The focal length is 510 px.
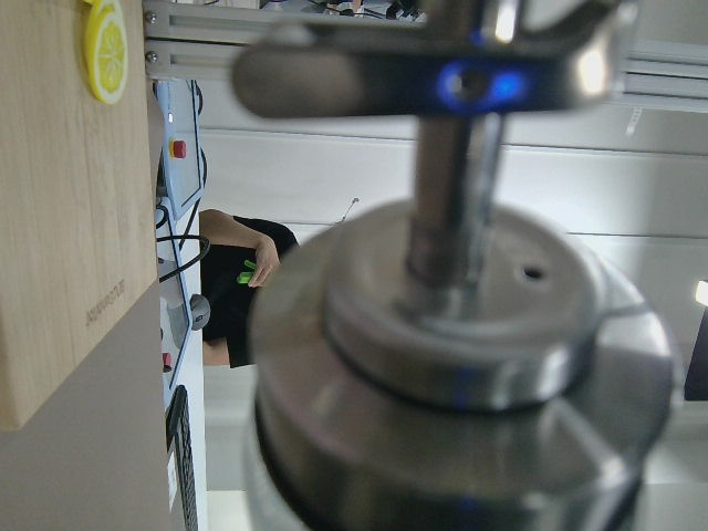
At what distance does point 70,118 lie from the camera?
0.979ft

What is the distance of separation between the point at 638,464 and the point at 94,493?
0.41 metres

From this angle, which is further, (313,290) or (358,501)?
(313,290)

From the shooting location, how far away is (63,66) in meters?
0.29

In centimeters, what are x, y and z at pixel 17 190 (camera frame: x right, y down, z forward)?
(-16.4, -3.6, 24.8)

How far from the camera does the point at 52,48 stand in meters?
0.27

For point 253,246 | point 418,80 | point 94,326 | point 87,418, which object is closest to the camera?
point 418,80

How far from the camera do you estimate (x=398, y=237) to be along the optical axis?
0.456 feet

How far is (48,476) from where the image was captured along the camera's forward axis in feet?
1.04

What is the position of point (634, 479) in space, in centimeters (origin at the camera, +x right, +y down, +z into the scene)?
(6.2, 4.8, 11.4)

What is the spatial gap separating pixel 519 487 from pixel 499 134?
0.07 metres

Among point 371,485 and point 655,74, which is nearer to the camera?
point 371,485

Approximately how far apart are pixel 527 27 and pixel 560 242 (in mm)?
62

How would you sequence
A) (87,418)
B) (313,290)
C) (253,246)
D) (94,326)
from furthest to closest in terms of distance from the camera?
1. (253,246)
2. (87,418)
3. (94,326)
4. (313,290)

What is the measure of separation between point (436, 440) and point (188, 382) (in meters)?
1.11

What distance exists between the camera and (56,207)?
28.7 centimetres

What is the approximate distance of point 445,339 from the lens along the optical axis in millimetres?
112

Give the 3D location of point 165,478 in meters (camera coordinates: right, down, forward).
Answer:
(-0.221, 0.249, 0.594)

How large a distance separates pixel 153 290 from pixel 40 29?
0.30 m

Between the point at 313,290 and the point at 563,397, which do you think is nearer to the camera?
the point at 563,397

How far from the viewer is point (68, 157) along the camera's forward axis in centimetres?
29.7

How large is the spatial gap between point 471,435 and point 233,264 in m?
1.46

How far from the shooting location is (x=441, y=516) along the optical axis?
0.10 metres
